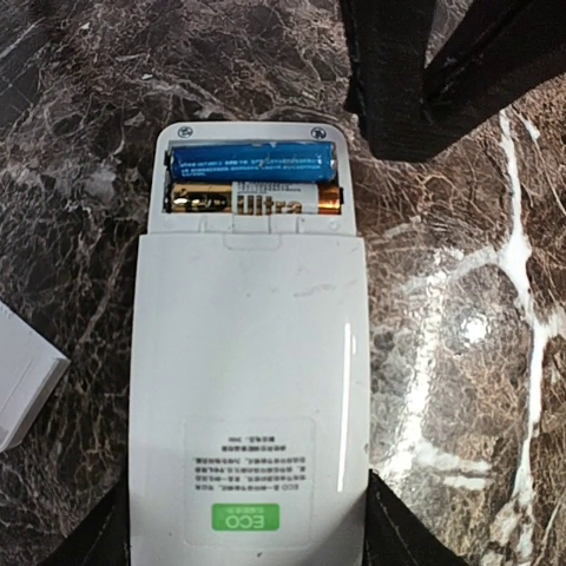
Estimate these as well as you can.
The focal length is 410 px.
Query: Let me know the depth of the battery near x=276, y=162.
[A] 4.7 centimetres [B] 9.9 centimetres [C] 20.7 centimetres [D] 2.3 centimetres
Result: B
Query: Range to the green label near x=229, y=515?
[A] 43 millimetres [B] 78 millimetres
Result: B
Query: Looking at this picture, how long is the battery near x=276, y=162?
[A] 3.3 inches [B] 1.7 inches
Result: B
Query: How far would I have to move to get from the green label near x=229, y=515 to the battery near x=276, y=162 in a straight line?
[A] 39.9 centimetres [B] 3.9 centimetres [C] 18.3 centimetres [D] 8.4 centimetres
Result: D
